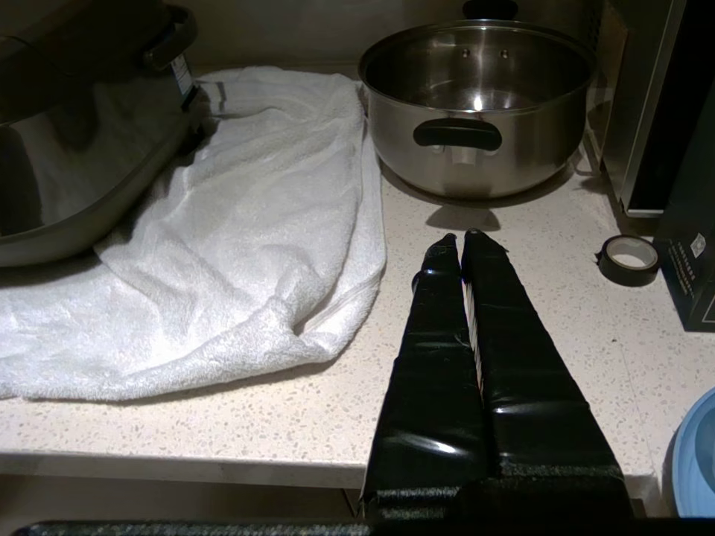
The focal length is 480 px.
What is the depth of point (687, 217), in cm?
40.9
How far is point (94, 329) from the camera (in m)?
0.41
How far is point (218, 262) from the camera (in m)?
0.46
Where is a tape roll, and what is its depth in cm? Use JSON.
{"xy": [629, 261], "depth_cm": 44.7}
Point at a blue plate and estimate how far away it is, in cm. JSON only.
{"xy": [698, 499], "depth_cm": 28.6}
